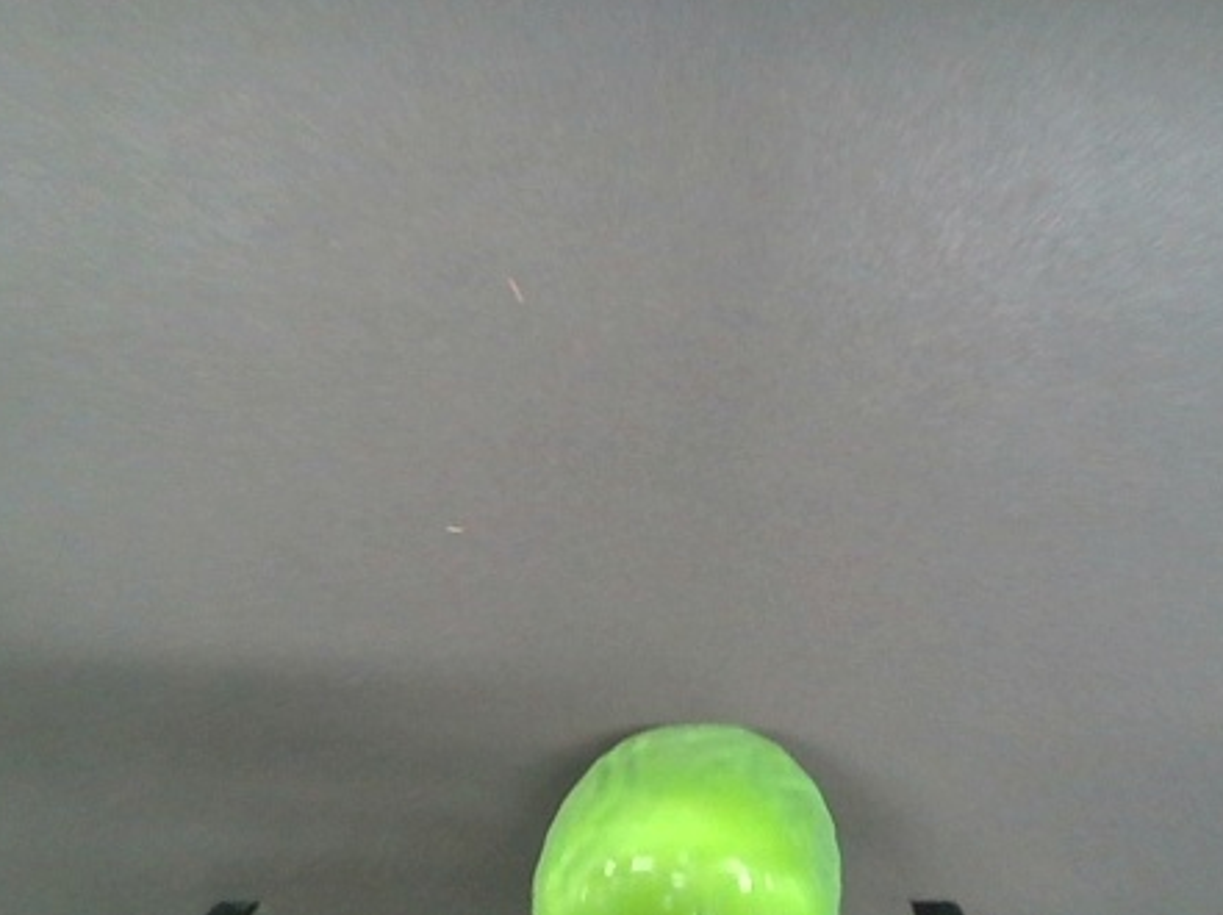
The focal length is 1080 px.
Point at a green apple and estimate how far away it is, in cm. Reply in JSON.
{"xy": [689, 869], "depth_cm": 20.8}
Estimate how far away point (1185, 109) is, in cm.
26.4
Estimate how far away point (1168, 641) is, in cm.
27.6
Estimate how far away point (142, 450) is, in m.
0.283
